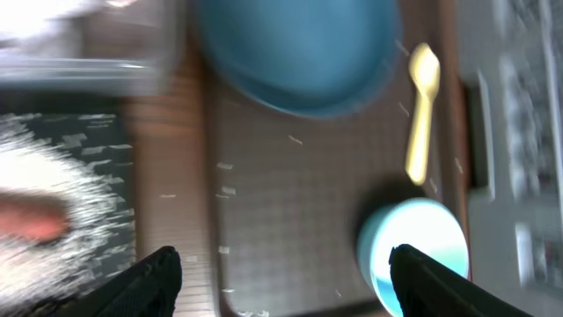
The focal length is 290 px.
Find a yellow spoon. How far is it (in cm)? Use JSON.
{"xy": [425, 62], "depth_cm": 35.6}
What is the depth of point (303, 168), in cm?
30.9
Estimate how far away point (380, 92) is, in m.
0.34
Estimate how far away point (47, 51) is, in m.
0.22
